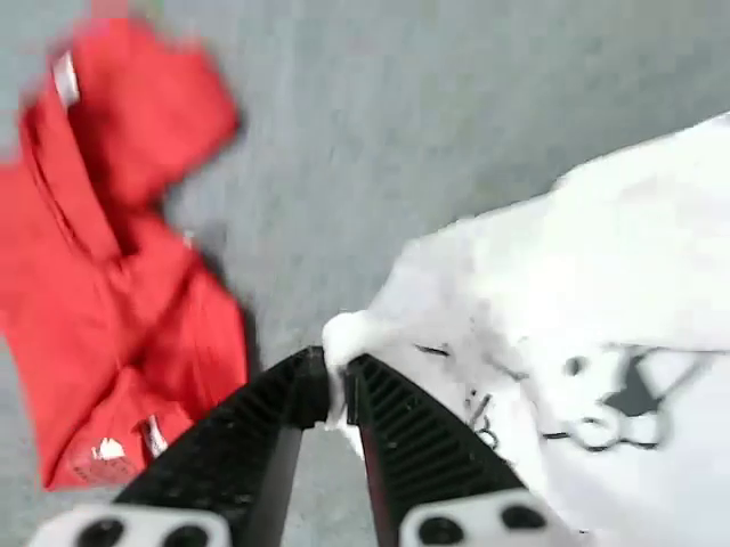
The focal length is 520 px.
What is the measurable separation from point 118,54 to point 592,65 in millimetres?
231

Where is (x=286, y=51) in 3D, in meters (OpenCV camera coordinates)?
(-0.033, -0.107, 0.257)

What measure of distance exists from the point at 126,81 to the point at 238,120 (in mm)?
58

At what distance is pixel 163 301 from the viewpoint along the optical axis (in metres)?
0.24

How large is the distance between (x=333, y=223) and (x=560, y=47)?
0.14 m

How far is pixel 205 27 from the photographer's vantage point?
0.26 meters

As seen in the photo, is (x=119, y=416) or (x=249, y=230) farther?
(x=249, y=230)

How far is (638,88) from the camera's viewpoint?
24.6cm

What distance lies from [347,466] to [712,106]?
9.58 inches

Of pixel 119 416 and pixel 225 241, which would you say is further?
pixel 225 241

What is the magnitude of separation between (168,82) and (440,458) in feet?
0.77

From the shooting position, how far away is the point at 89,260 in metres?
0.24

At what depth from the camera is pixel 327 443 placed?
0.26m

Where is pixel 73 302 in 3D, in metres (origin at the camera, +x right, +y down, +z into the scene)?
(-0.129, 0.016, 0.241)

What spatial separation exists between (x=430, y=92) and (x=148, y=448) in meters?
0.21

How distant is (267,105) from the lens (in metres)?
0.26

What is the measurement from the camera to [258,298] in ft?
0.86

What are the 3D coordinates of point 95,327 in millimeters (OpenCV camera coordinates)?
(-118, 27, 238)

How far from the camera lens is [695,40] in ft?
0.80

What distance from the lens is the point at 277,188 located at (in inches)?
10.23
